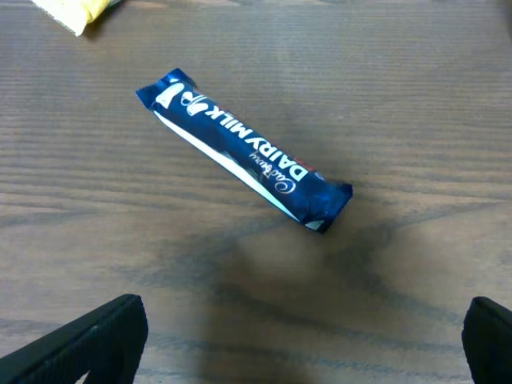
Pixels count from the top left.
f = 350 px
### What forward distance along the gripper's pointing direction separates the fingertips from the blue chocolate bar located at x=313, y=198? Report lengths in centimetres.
~9.9 centimetres

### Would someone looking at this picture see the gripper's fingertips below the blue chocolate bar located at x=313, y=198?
yes

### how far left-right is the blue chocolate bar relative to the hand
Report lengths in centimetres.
0.7 centimetres right

